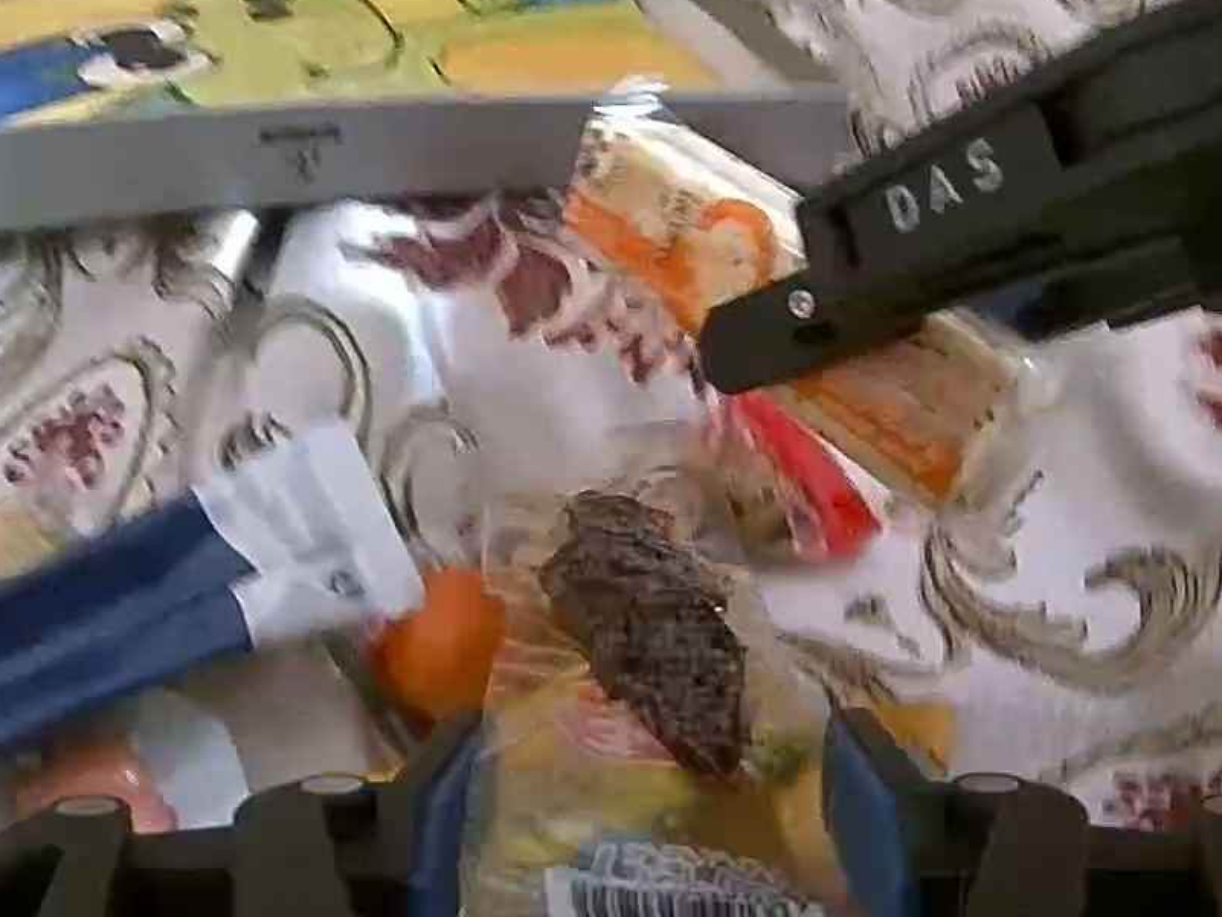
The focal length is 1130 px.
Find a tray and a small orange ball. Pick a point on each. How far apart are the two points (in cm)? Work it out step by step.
Tray: pixel (284, 168), depth: about 31.1 cm
Small orange ball: pixel (446, 632), depth: about 23.4 cm
Offset in the image plane: about 13.8 cm
Depth offset = 31.1 - 23.4 = 7.7 cm
Straight-line distance = sqrt(offset in the image plane^2 + depth offset^2) = sqrt(13.8^2 + 7.7^2) = 15.8 cm
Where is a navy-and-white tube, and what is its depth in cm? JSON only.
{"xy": [40, 638], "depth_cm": 19.5}
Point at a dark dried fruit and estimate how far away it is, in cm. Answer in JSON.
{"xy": [655, 638], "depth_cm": 15.6}
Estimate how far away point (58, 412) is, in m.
0.260
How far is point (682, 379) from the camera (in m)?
0.318
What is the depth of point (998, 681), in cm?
25.8
